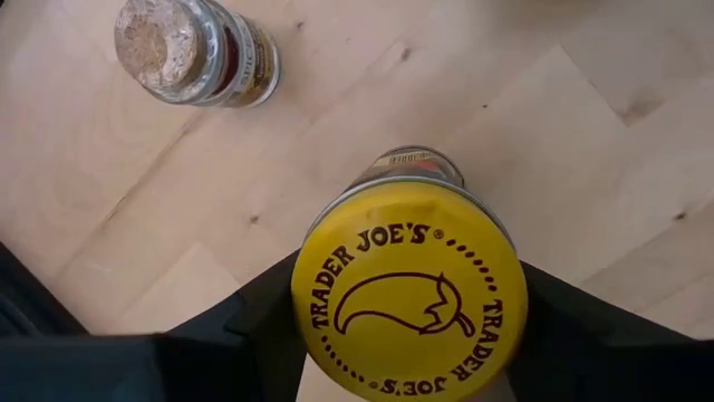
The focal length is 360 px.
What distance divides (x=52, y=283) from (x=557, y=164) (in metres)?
0.301

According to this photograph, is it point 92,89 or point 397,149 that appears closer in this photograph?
point 397,149

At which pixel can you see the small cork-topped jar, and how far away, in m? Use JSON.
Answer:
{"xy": [198, 50], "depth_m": 0.119}

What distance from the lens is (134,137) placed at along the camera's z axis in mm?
193

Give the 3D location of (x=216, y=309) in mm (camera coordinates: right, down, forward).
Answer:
(-27, 20, 67)

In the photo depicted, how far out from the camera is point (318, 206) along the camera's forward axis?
183mm

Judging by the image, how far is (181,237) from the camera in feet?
0.667

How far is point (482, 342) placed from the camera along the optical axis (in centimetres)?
6.9

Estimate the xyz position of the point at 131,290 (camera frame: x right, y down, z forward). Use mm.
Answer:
(-140, 53, 220)

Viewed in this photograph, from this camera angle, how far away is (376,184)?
0.229ft

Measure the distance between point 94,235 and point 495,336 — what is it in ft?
0.773

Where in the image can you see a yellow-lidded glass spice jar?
(409, 293)

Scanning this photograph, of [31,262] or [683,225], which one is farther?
[31,262]

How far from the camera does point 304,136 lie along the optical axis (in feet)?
0.576

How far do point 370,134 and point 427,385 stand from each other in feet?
0.394

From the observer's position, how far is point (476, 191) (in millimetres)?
167

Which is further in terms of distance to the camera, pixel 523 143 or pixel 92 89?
pixel 92 89

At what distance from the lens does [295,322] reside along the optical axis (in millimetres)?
77
